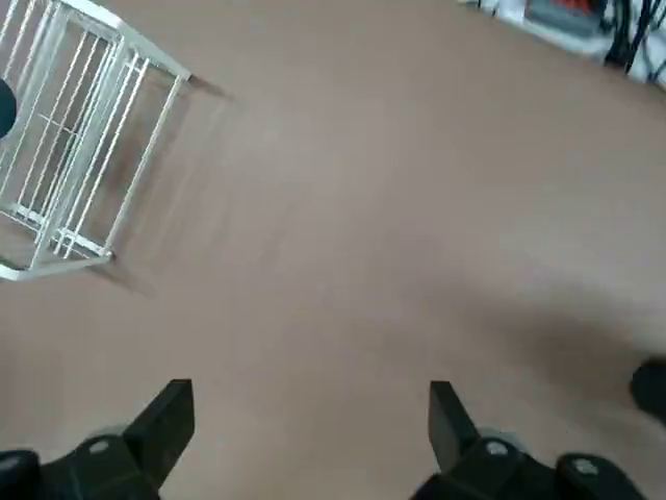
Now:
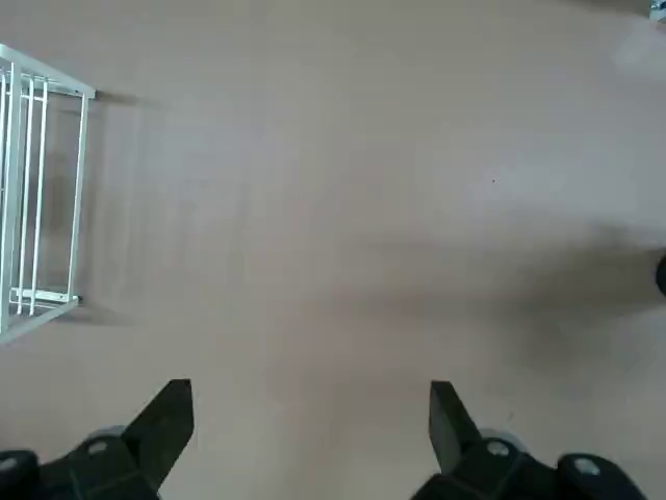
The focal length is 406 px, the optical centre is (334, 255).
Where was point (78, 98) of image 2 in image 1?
[173, 77]
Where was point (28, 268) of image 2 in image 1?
[78, 212]
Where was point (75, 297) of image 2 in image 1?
[109, 253]
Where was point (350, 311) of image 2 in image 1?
[355, 353]
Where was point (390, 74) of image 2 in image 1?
[469, 137]
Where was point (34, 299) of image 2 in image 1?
[74, 243]
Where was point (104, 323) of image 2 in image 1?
[126, 284]
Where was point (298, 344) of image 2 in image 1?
[295, 366]
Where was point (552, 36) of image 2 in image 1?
[647, 148]
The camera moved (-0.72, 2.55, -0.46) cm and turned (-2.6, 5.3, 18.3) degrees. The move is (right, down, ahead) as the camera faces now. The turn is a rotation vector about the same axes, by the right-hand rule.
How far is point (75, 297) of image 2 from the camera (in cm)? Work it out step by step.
Match in image 1: (109, 253)
Lens distortion: small
Without the rotation = (109, 253) rotated by (2.6, -5.3, -18.3) degrees = (67, 315)
Parallax in y = 315 − 297 = 18 px
Pixels from centre = 315 − 255 = 60 px
Depth = (focal length × move down − pixels from centre × move ahead) ÷ parallax = (406 × 2.55 − 60 × (-0.46)) ÷ 18 = (1035.3 − (-27.6)) ÷ 18 = 1062.9 ÷ 18 = 59.1 cm
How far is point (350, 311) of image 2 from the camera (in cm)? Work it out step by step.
Match in image 1: (355, 353)
Lens distortion: small
Without the rotation = (355, 353) rotated by (2.6, -5.3, -18.3) degrees = (344, 328)
Parallax in y = 328 − 311 = 17 px
Pixels from centre = 328 − 255 = 73 px
Depth = (focal length × move down − pixels from centre × move ahead) ÷ parallax = (406 × 2.55 − 73 × (-0.46)) ÷ 17 = (1035.3 − (-33.58)) ÷ 17 = 1068.88 ÷ 17 = 62.9 cm
